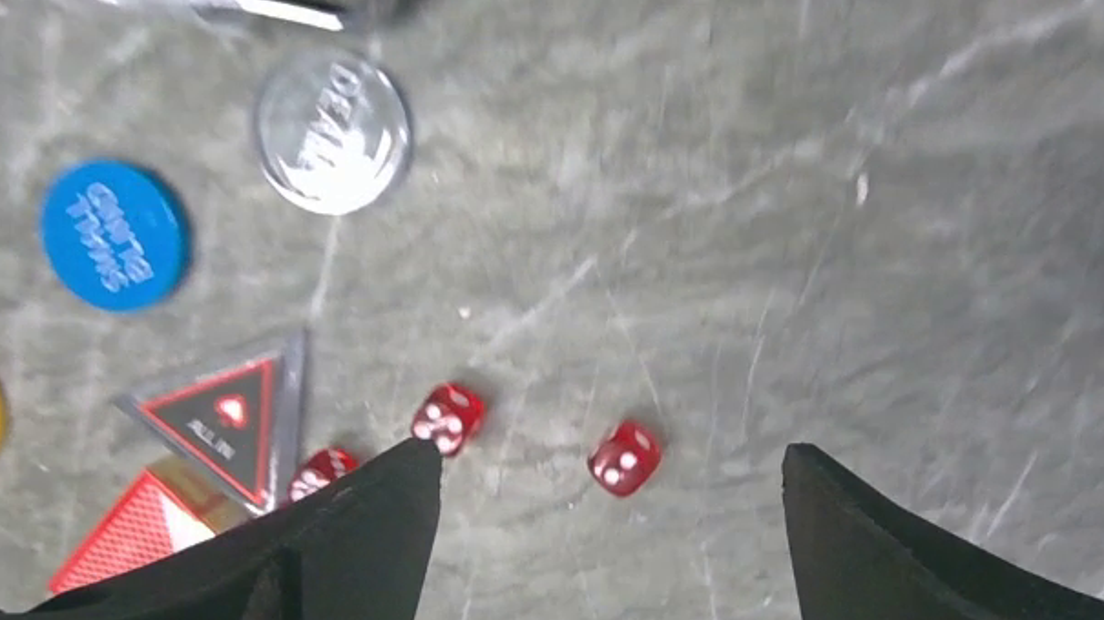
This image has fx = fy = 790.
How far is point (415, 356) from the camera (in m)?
0.26
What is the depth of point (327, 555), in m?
0.10
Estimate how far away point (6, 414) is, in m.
0.28
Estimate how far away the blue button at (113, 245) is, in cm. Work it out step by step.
Physical size ≈ 5.0 cm
Edge pixels: (113, 161), (113, 310)
Apparent size = 310 − 161 = 149 px
Depth = focal length × physical size ÷ apparent size = 790 × 5.0 ÷ 149 = 26.5 cm
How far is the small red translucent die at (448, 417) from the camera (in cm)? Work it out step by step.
Physical size ≈ 1.9 cm
Edge pixels: (425, 402), (475, 435)
Apparent size = √((475 − 425)² + (435 − 402)²) = 60 px
Depth = focal length × physical size ÷ apparent size = 790 × 1.9 ÷ 60 = 25.0 cm
